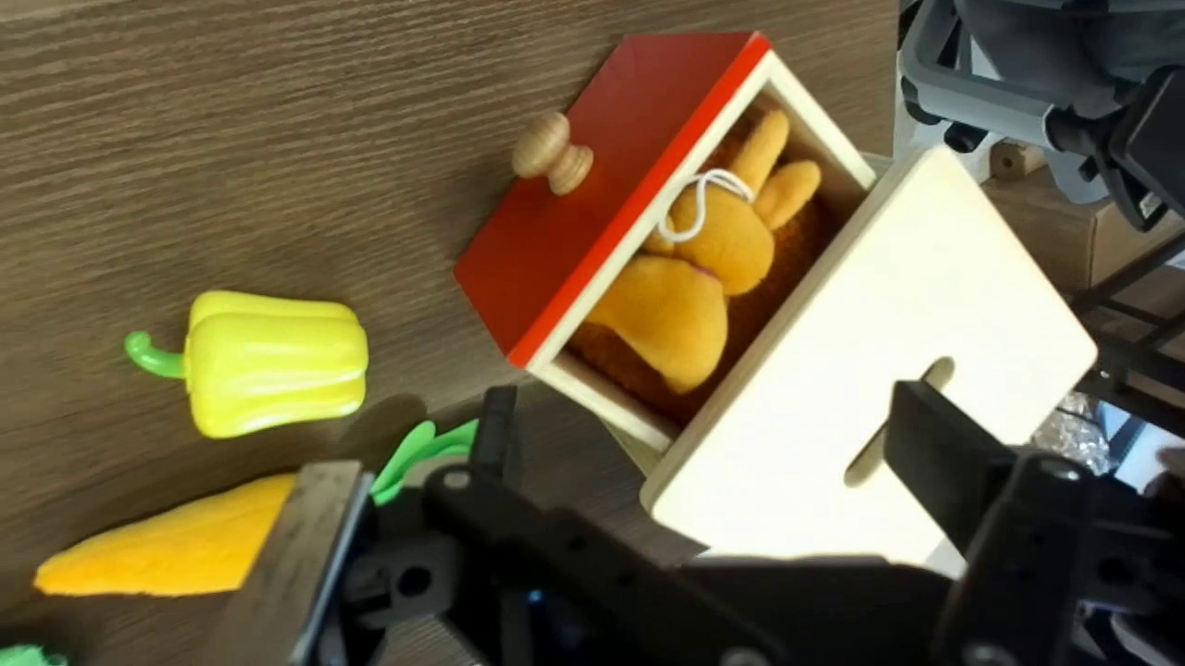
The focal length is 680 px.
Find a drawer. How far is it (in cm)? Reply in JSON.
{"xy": [602, 186], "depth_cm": 21.8}
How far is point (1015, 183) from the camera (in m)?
1.31
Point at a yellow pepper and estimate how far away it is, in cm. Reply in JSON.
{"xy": [279, 364], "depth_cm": 23.0}
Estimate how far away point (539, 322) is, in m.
0.21
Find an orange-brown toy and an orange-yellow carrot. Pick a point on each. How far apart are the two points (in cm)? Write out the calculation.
Orange-brown toy: pixel (680, 310), depth ≈ 21.2 cm
Orange-yellow carrot: pixel (177, 546), depth ≈ 26.1 cm
Gap across the image ≈ 20.7 cm
Depth gap = 26.1 − 21.2 = 4.9 cm
Straight-line distance = √(gap across the image² + depth gap²) = √(20.7² + 4.9²) = 21.3 cm
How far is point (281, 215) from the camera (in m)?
0.25
